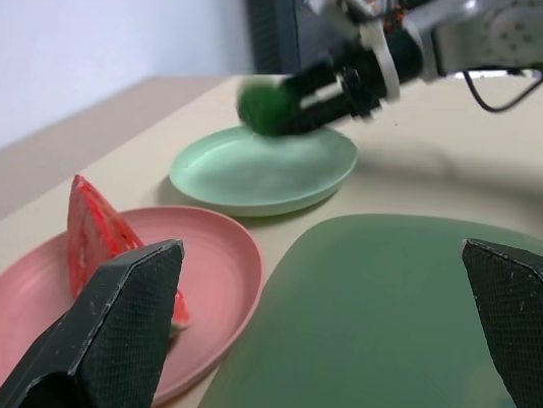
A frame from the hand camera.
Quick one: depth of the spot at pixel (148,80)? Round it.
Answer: 87 centimeters.
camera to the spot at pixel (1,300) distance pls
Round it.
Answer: 29 centimeters from the camera.
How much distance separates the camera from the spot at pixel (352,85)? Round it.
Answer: Around 33 centimeters.
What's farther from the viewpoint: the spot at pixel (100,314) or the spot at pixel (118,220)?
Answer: Probably the spot at pixel (118,220).
